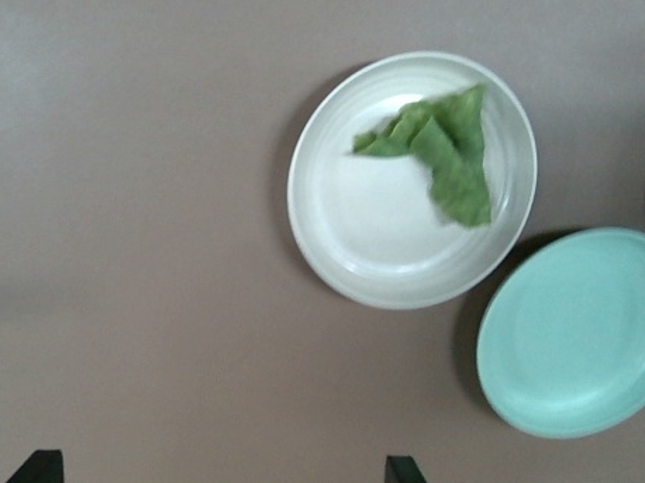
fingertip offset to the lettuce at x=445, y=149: 150 millimetres to the right / 134 millimetres up / 259 millimetres forward
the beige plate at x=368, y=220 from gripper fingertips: 320 millimetres
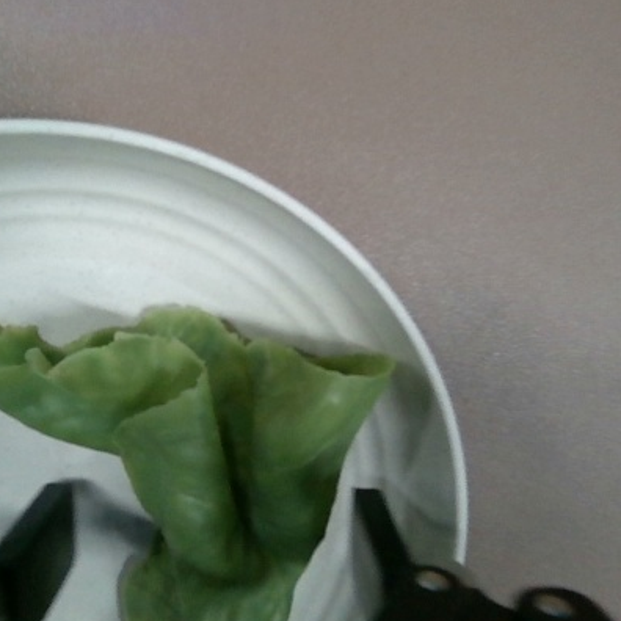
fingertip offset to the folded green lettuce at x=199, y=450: 1 millimetre to the left / 32 millimetres up / 30 millimetres back
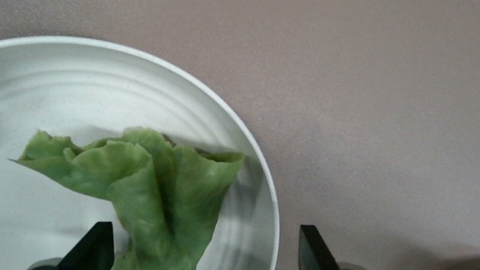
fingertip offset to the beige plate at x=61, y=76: 66 millimetres to the left / 84 millimetres up / 12 millimetres back
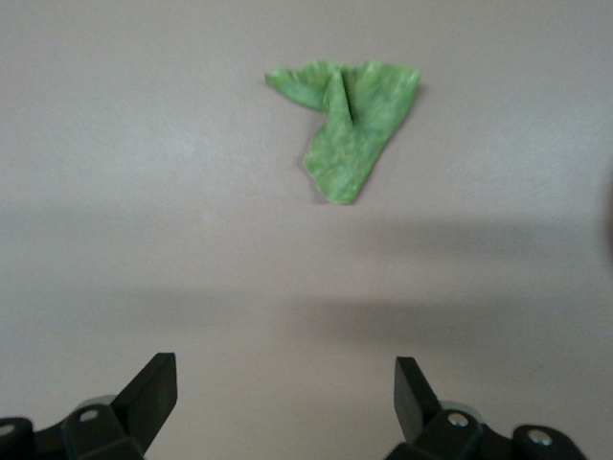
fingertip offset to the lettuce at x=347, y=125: 40 millimetres to the right / 136 millimetres up / 138 millimetres forward
